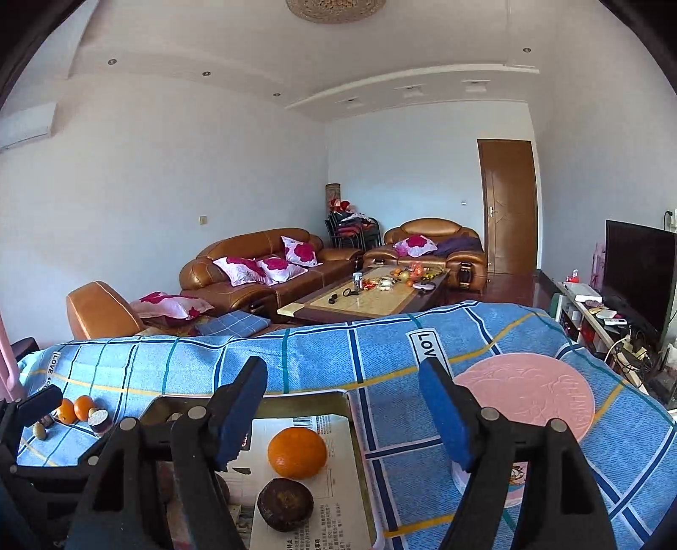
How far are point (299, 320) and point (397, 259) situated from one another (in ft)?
6.553

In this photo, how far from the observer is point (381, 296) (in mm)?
1576

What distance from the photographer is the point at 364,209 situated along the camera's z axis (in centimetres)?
417.7

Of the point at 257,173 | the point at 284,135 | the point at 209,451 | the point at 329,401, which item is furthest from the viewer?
the point at 284,135

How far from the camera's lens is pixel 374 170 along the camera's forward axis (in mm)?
3933

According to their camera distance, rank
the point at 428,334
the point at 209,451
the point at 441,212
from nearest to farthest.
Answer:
1. the point at 209,451
2. the point at 428,334
3. the point at 441,212

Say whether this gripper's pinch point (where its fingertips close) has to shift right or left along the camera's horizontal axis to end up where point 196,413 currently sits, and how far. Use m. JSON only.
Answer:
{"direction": "left", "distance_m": 0.049}

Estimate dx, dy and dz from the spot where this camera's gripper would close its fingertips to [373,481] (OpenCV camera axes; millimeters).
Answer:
(24, 113, 35)

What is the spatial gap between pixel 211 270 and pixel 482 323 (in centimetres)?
234.0

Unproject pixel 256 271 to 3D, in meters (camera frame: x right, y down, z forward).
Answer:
(-0.757, -0.178, 2.240)

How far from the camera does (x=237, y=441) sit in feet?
0.235

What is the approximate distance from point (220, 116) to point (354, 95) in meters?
1.935

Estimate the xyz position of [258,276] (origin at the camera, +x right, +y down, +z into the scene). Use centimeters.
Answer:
(-72.8, -13.0, 220.3)

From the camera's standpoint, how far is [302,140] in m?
3.642

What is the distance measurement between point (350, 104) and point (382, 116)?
599mm

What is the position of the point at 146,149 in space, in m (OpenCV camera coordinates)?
(-1.853, -1.351, 1.667)

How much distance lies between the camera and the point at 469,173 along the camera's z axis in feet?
10.811

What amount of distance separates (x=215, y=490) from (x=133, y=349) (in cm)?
35.0

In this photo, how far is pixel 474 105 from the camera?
2.878 metres

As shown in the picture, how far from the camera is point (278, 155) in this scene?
3.253 metres

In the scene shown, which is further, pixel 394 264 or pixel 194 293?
pixel 394 264

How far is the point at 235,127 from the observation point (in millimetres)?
2559

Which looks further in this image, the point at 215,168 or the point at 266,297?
the point at 215,168

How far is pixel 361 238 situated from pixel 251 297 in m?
2.216

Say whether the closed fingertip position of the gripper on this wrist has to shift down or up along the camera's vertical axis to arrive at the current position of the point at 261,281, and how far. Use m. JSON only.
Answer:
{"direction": "up", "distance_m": 0.118}

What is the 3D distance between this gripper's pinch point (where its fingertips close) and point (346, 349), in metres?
0.149
